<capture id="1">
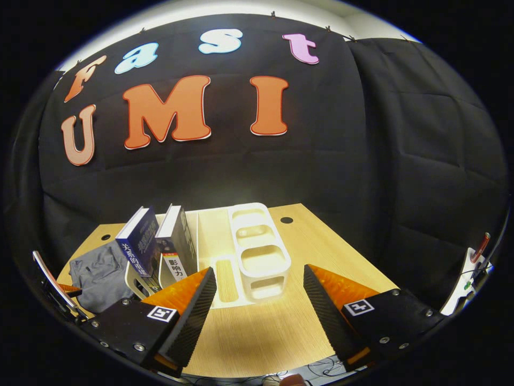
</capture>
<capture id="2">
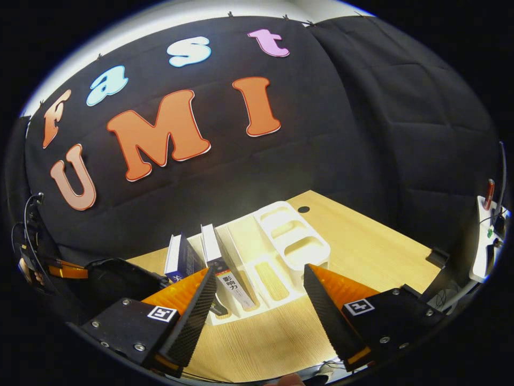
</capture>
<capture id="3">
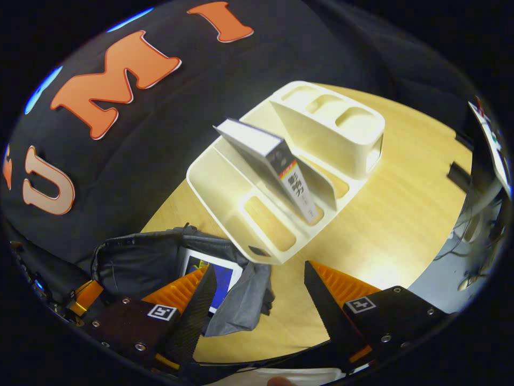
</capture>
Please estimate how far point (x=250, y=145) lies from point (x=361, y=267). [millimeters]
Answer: 314 mm.
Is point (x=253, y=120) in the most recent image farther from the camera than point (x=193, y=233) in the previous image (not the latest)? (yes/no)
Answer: No.
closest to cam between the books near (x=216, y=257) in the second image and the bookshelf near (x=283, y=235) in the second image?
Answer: The books.
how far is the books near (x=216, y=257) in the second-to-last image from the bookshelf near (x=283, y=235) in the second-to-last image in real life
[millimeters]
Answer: 204 mm.
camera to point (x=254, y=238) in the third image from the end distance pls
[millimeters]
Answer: 381 mm.
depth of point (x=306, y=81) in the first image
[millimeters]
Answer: 573 mm.
